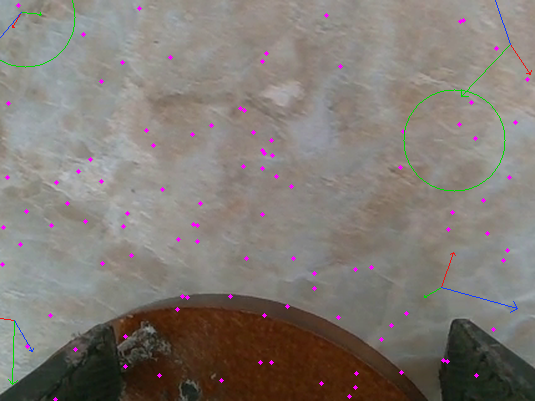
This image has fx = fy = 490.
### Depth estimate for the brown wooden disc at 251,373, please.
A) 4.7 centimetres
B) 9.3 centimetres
B) 9.3 centimetres

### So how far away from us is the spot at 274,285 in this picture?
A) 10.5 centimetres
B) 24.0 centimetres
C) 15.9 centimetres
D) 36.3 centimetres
A) 10.5 centimetres

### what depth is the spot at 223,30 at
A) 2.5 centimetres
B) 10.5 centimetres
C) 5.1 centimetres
B) 10.5 centimetres

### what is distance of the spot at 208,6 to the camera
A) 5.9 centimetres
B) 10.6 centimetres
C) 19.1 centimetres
B) 10.6 centimetres

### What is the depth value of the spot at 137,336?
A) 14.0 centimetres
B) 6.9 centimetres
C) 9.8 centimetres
C) 9.8 centimetres

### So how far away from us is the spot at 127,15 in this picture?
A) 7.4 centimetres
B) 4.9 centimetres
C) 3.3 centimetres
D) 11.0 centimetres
D) 11.0 centimetres

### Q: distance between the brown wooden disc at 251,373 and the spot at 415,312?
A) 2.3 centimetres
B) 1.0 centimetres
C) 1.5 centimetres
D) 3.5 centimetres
D) 3.5 centimetres

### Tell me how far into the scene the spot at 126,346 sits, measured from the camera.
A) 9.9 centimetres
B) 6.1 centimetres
A) 9.9 centimetres

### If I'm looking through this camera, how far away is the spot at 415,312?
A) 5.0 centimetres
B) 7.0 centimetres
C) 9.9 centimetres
C) 9.9 centimetres

